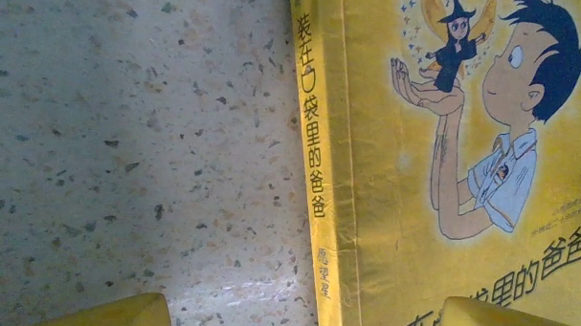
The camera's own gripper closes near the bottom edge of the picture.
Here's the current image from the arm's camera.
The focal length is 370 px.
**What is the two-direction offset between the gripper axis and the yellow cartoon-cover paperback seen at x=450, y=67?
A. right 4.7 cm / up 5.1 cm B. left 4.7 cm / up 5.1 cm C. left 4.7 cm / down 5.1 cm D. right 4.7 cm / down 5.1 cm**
A.

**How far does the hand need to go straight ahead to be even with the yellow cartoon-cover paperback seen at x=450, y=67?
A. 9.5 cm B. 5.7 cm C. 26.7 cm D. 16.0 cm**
B.

